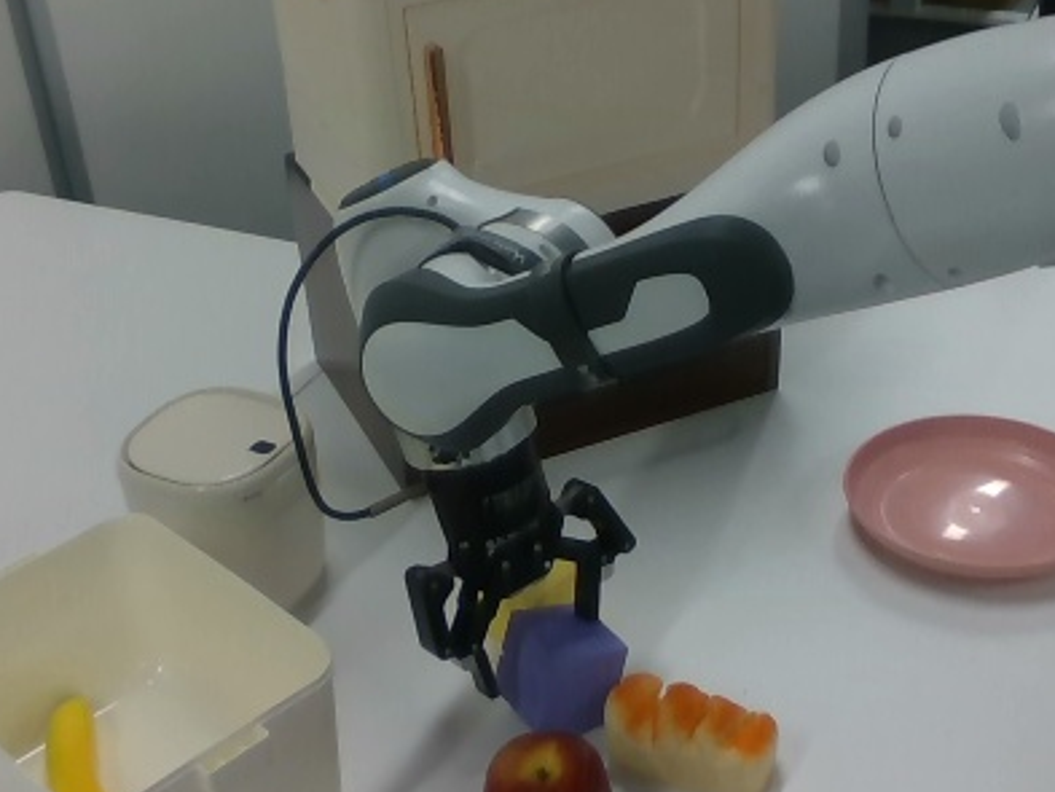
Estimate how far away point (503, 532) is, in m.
1.014
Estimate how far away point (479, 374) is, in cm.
82.7
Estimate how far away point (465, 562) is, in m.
1.033
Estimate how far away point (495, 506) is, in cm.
100.8
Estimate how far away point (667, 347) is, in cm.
77.5
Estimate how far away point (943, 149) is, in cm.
69.4
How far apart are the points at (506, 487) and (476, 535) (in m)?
0.037
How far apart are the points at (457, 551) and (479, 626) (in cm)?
5.3
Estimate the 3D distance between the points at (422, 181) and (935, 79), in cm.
32.4
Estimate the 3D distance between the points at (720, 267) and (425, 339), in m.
0.166
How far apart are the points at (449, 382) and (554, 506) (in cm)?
24.7
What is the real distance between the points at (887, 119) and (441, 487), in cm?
39.9
